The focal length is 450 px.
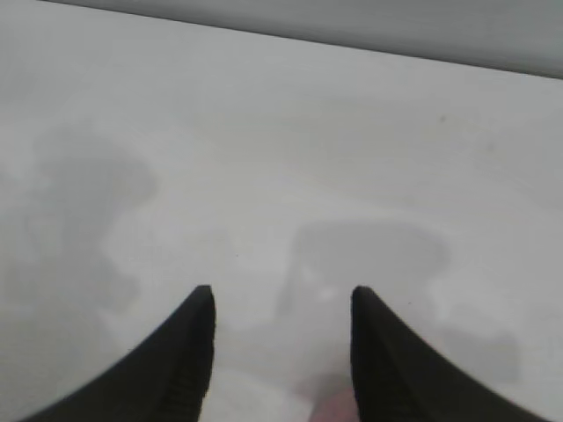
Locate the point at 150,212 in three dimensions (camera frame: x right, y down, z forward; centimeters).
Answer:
(-8.7, 0.7, 29.6)

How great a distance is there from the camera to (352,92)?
1.022ft

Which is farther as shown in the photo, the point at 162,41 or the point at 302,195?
the point at 162,41

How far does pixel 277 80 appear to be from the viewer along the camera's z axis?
324mm

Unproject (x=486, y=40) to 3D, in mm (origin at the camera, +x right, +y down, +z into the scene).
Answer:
(151, -120, 340)

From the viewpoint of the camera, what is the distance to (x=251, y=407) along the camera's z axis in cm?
25.6

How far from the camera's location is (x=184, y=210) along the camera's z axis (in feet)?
0.964

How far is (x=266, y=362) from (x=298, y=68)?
0.199 metres

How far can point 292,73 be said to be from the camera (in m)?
0.323

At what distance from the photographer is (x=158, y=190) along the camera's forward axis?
0.302m

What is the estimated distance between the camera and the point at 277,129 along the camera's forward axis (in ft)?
1.021

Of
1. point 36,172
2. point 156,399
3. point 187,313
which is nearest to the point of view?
point 156,399

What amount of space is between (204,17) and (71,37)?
111 millimetres

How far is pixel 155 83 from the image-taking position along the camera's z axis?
1.109ft

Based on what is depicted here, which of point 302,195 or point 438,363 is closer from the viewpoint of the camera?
point 438,363

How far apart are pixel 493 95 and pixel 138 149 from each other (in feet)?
0.799

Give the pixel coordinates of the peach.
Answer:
(332, 410)

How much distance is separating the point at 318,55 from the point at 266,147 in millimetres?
81
